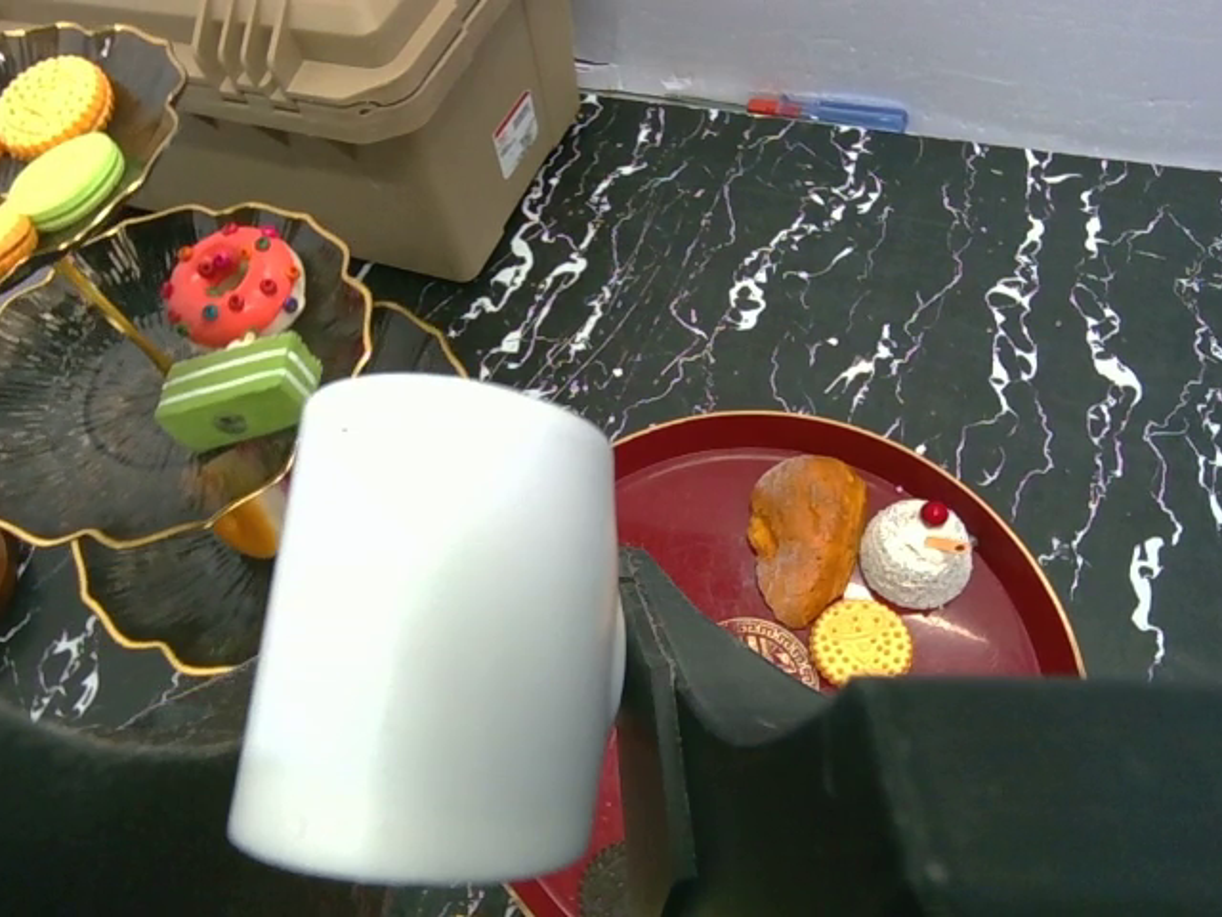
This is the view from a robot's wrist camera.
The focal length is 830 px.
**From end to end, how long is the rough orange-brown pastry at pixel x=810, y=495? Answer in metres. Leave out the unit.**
0.094

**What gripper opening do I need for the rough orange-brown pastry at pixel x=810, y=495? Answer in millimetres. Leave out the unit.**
57

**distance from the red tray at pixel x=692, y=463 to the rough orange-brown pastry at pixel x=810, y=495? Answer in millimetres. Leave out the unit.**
75

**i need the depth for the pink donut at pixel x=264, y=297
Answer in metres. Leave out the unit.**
0.395

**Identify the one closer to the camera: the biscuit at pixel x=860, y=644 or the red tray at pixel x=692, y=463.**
biscuit

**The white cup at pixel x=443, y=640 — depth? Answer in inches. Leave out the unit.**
3.1

